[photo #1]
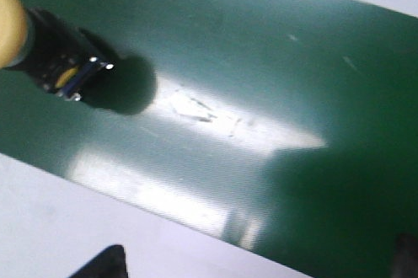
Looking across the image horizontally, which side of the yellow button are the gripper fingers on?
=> right
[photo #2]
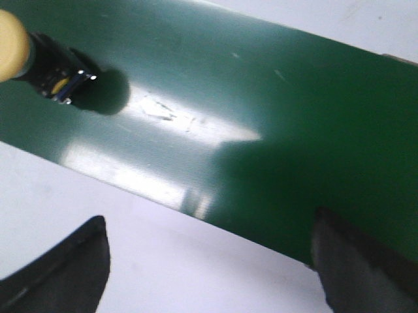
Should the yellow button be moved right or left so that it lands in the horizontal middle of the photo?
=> right
